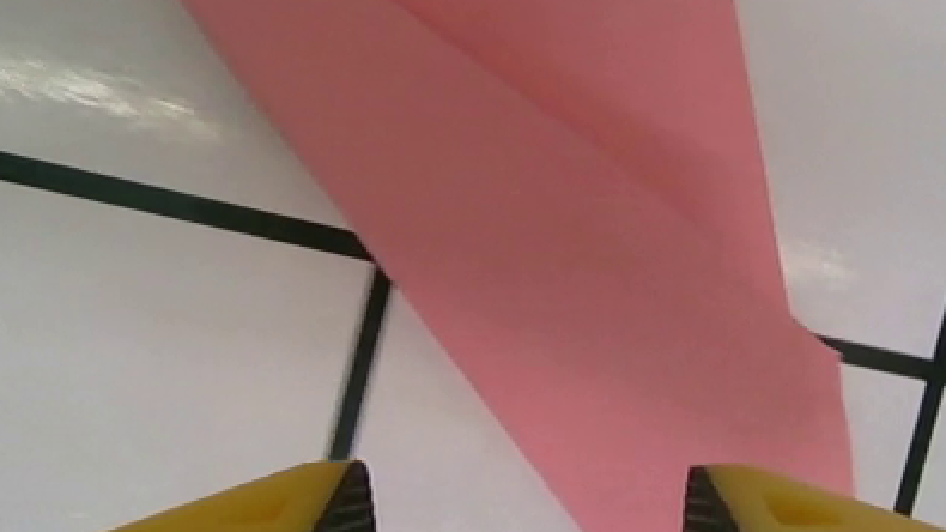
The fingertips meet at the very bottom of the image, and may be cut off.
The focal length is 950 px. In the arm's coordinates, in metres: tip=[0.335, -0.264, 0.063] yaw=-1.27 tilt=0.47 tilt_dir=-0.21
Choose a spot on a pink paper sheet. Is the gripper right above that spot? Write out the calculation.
Pink paper sheet: at (511, 89)
Spot straight below the gripper: (441, 367)
Gap right in the picture ~ 0.010 m
Gap up in the picture ~ 0.042 m
Picture right, in the arm's axes = (cos(yaw), sin(yaw)) = (cos(-1.27), sin(-1.27)) = (0.296, -0.955)
Picture up, in the arm's axes = (-sin(yaw), cos(yaw)) = (0.955, 0.296)
Move = gap right * picture right + gap up * picture up = 0.010 * (0.296, -0.955) + 0.042 * (0.955, 0.296) = (0.043, 0.003) m
Goal = tip + move = (0.335, -0.264) + (0.043, 0.003) = (0.378, -0.261) m
Distance to move = sqrt(0.043**2 + 0.003**2) = 0.043 m
Lined up (within 0.02 m)? 0.043 >= 0.02, so no
